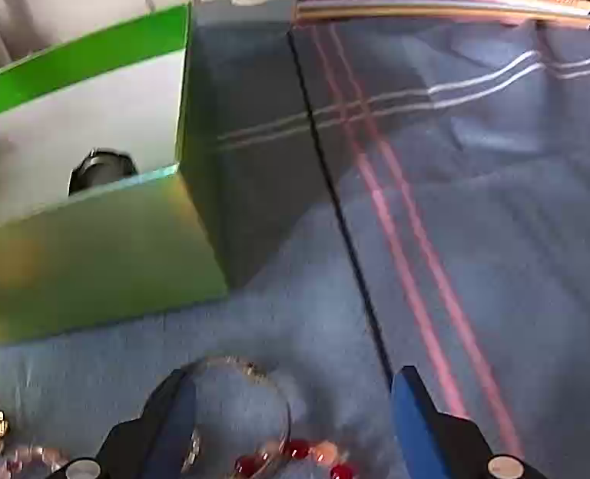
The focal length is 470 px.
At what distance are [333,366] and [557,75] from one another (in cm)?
25.8

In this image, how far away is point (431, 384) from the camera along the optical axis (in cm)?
16.3

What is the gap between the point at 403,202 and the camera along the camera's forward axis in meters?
0.226

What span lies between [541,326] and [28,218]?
20.1 cm

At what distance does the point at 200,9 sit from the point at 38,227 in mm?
463

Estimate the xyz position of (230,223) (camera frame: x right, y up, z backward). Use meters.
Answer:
(-0.033, 0.008, -0.238)

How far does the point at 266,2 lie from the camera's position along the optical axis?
48.0cm

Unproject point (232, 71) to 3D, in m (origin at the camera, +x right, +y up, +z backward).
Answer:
(-0.049, 0.132, -0.351)

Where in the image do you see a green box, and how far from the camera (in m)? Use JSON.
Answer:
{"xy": [34, 283], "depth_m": 0.177}

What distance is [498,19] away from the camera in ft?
1.164

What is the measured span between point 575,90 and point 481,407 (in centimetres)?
24.0

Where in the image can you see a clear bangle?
(243,420)

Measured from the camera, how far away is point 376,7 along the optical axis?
0.360 meters

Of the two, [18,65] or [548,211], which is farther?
[18,65]

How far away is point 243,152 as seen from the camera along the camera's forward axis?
278 mm

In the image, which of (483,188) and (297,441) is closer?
(297,441)

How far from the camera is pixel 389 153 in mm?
253

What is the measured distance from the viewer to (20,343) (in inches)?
8.08

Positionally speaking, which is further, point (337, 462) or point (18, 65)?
point (18, 65)
